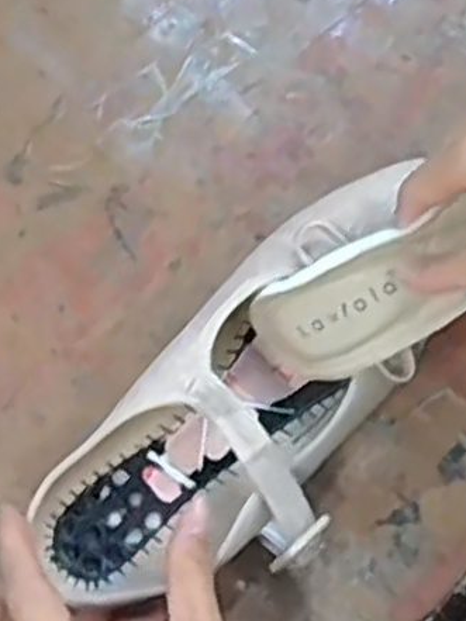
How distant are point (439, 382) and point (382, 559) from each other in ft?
0.27

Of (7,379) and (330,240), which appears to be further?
(7,379)

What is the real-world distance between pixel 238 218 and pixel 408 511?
0.499 ft

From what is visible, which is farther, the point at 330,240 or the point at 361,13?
the point at 361,13

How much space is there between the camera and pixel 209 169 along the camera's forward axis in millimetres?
418

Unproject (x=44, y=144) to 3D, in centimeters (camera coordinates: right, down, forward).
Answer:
(-9.4, -8.2, 42.1)

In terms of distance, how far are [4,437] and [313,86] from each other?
22.3 cm

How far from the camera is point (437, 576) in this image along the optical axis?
15.71 inches

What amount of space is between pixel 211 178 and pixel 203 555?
17.2 centimetres

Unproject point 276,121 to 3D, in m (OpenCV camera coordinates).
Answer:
(0.021, -0.093, 0.423)

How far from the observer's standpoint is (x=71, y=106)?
42.4 centimetres

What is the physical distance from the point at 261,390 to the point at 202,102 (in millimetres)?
143

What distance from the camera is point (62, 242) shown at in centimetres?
41.6

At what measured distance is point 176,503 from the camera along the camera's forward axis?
0.39 m

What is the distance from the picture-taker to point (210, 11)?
0.43m

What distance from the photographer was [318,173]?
0.42 meters

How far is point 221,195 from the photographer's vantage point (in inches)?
16.41

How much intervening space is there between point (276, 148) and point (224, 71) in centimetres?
4.8

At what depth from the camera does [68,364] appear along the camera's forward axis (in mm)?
407

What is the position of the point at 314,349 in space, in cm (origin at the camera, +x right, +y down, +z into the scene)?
(3.3, 1.5, 36.6)
